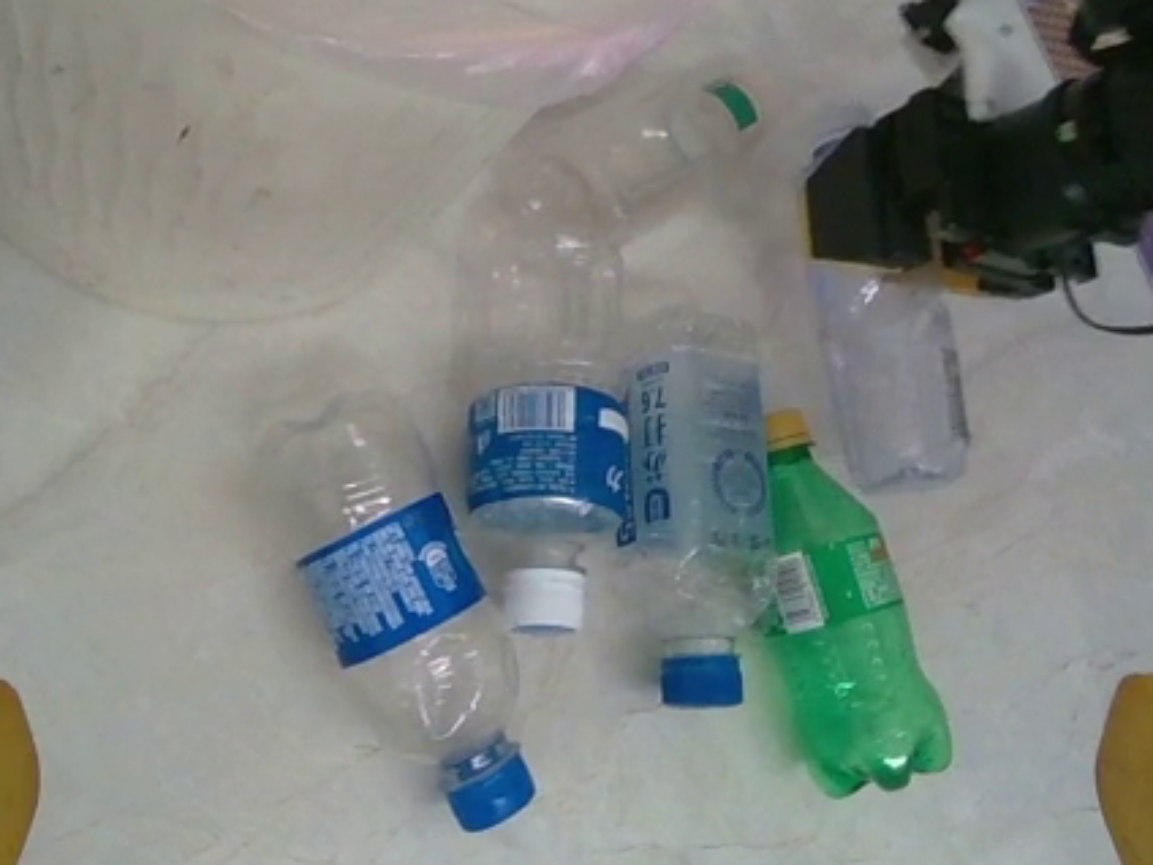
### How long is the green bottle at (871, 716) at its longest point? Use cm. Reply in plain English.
Roughly 15.4 cm.

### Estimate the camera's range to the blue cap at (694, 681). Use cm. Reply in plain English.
It's 41.6 cm away.

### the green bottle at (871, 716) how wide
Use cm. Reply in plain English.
It's about 5.7 cm across.

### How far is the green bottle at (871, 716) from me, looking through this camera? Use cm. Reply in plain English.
42.8 cm or so.

